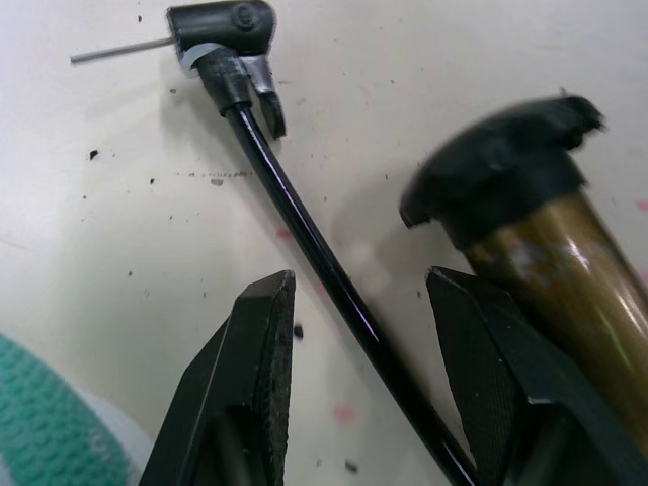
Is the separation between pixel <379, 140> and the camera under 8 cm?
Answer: no
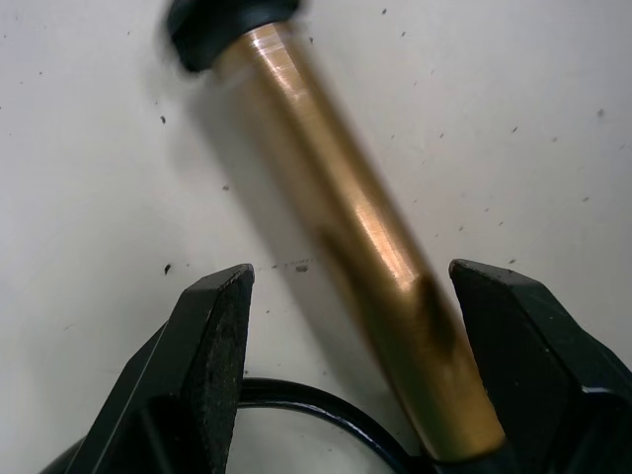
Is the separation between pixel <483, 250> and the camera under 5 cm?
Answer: no
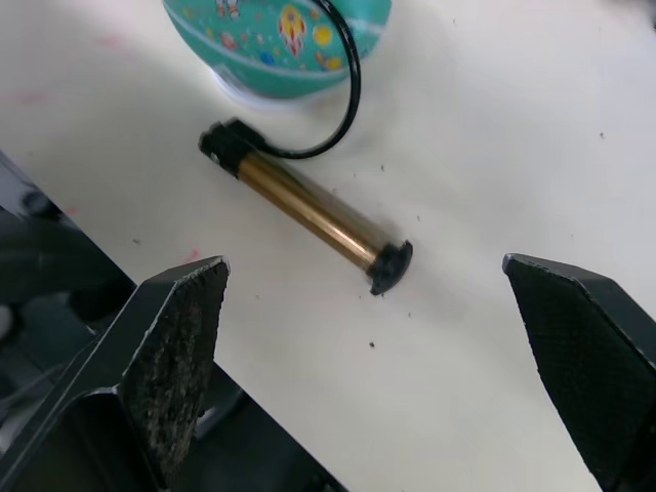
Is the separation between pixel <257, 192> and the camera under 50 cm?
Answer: yes
